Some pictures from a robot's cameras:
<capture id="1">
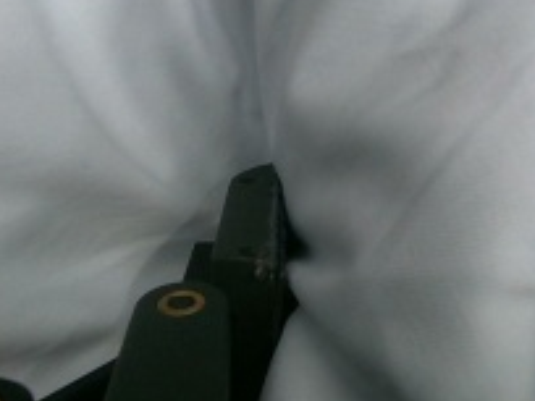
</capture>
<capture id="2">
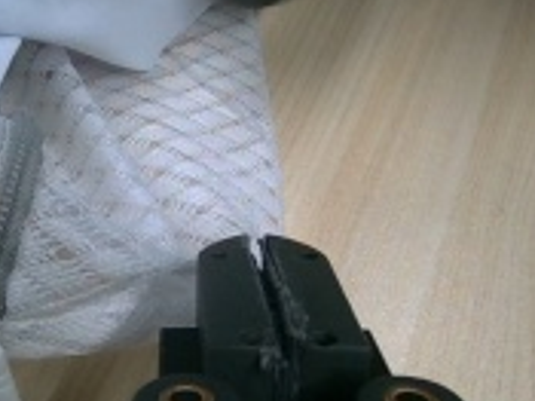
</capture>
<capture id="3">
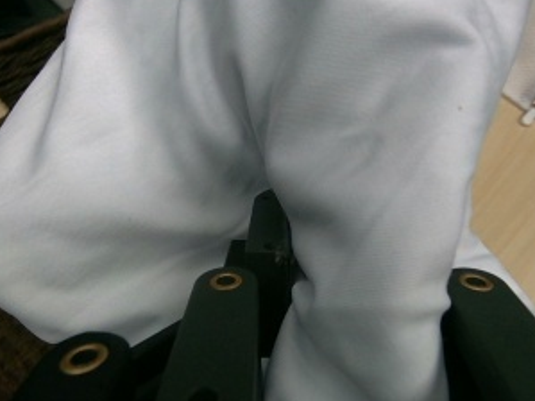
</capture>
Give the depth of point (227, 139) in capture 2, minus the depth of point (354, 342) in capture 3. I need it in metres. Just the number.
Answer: 0.073
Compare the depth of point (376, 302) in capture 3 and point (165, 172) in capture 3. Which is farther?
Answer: point (165, 172) in capture 3
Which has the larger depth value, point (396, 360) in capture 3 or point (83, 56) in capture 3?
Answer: point (83, 56) in capture 3
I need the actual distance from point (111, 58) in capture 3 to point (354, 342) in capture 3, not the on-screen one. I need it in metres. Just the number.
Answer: 0.114
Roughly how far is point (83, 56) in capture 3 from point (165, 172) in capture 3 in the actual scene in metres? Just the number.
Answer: 0.047
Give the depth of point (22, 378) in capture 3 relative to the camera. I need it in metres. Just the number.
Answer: 0.277
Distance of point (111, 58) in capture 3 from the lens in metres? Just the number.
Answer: 0.128
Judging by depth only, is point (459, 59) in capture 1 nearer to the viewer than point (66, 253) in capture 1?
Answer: yes
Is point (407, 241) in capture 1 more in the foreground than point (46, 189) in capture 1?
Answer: yes
